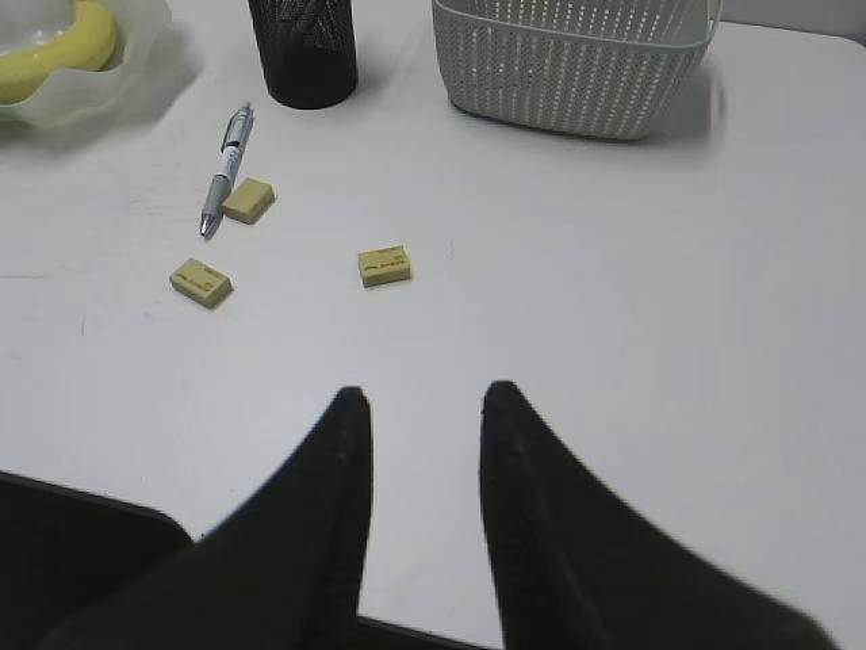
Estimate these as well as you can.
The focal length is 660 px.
In this image, which is closer: the small yellow-tan rectangular eraser near (196, 280) or the pen holder near (305, 37)? Answer: The small yellow-tan rectangular eraser
What's the grasp width for the small yellow-tan rectangular eraser near (196, 280)? Answer: 23 mm
How long is it, the small yellow-tan rectangular eraser near (196, 280)? Answer: 34 mm
What's the depth of the basket near (597, 68) in this frame? Answer: 460 mm
